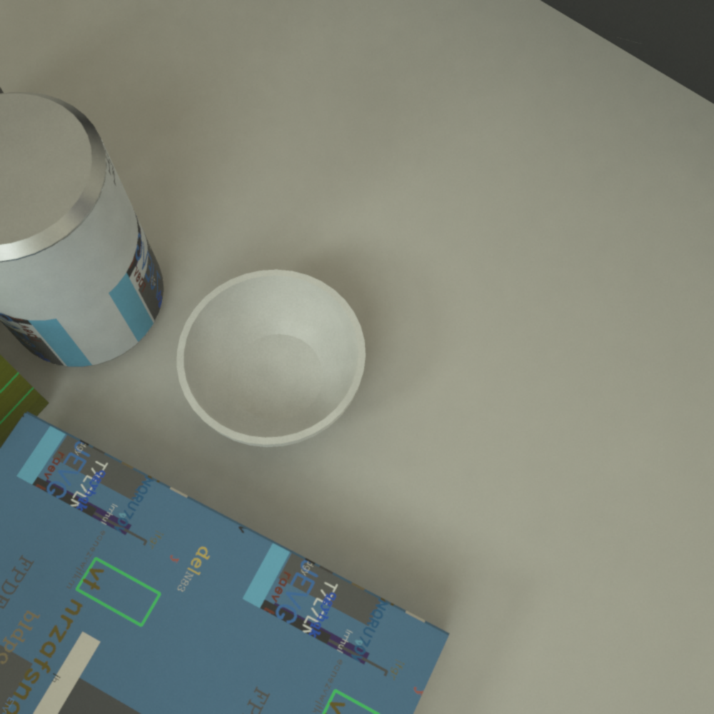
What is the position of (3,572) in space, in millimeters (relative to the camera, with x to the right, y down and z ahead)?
(-138, 84, 343)

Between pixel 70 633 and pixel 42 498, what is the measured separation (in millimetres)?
55

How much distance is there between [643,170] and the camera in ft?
1.474

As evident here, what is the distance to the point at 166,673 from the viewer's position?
32.9 cm

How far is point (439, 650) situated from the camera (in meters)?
0.331

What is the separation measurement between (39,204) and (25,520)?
0.413ft

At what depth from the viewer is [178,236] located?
1.433 ft

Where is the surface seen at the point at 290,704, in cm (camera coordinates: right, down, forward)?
(-2.4, 12.8, 32.5)

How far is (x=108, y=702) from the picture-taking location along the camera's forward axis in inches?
12.81

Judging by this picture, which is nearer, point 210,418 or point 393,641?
point 393,641

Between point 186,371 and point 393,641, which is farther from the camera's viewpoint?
point 186,371

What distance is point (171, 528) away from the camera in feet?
1.147

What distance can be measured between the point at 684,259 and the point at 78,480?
29.8 centimetres

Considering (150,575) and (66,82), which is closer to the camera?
(150,575)

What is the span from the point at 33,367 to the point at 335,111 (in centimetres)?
20.1

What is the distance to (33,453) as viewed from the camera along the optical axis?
0.361 metres

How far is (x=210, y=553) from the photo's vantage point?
1.134 feet
